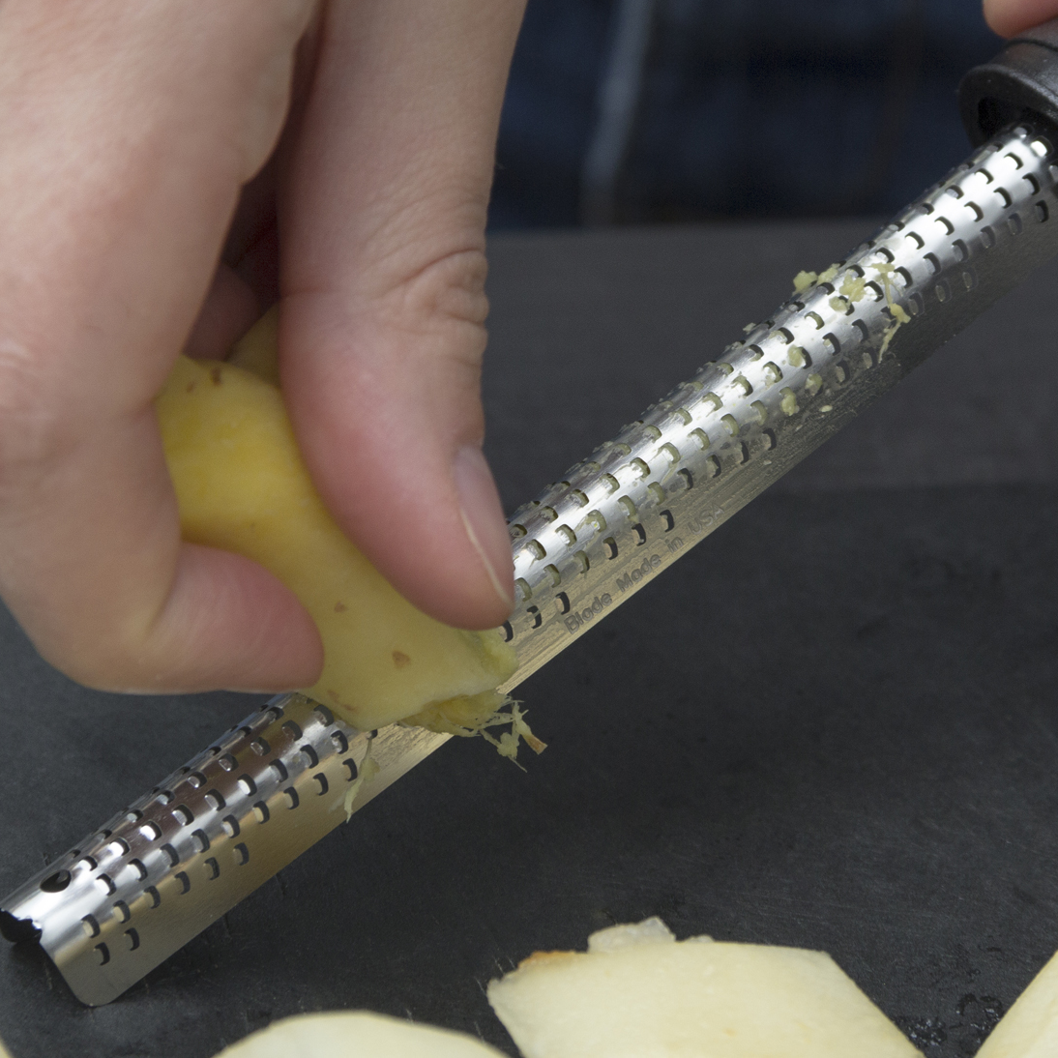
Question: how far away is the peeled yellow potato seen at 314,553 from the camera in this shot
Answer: It's 30.2 cm away.

